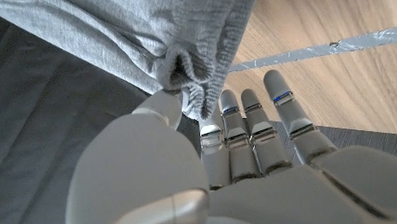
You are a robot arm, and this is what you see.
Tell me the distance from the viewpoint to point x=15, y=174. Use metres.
0.40 metres, roughly.
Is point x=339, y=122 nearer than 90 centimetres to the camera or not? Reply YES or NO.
YES
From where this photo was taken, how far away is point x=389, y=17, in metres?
Depth: 0.17 metres.
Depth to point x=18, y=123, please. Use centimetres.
The camera is 41 centimetres from point x=18, y=123.
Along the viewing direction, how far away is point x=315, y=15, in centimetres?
Close to 20 centimetres.
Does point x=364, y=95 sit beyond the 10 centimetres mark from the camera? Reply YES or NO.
YES
